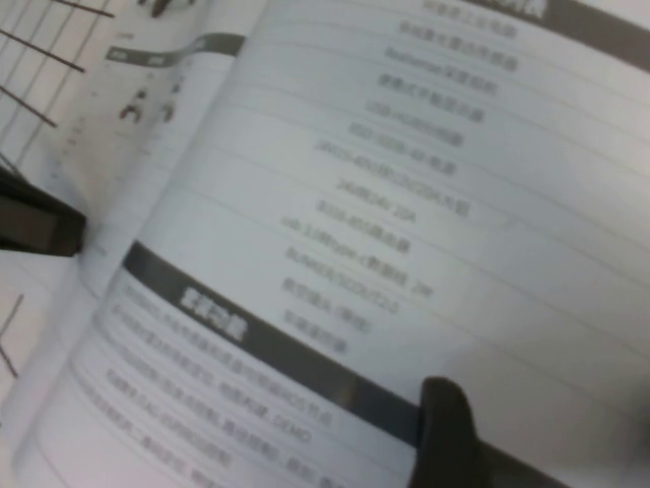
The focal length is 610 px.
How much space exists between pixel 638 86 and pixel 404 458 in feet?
0.359

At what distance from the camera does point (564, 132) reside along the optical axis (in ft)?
0.518

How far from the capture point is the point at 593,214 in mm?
150

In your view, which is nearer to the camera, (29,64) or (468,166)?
(468,166)

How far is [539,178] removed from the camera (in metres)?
0.156

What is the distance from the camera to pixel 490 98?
0.546 ft

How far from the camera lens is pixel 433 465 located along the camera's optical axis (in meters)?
0.086

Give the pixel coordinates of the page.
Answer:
(406, 203)

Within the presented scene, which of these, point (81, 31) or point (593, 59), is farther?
point (81, 31)

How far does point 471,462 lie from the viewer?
0.087 m

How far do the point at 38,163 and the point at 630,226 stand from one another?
36.5 cm

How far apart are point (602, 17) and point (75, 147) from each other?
0.951 feet

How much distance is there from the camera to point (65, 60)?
1.406 feet

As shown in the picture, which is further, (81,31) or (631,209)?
(81,31)

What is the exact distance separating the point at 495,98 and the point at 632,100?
0.109 ft

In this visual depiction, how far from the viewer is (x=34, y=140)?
1.366 feet

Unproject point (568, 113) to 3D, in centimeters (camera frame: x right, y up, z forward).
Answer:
(6.3, 3.7, 15.9)

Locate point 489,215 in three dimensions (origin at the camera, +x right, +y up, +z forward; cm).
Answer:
(4.2, 1.1, 15.7)
